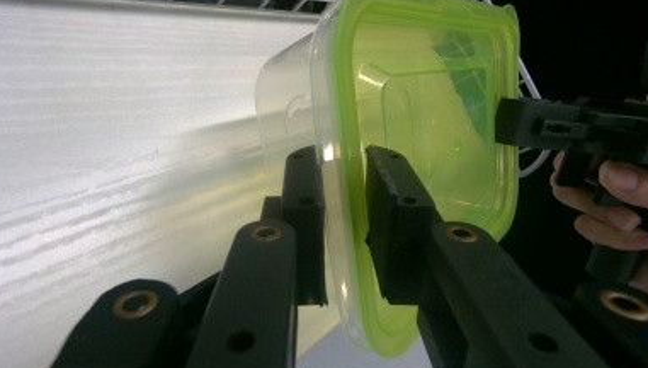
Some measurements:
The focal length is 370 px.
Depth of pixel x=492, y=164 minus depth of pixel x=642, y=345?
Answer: 0.158m.
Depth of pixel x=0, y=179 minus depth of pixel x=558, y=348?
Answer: 0.063m.
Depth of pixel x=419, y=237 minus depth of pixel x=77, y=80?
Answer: -0.044m.
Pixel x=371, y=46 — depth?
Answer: 0.161m.
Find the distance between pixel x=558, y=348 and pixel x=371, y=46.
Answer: 0.139m.
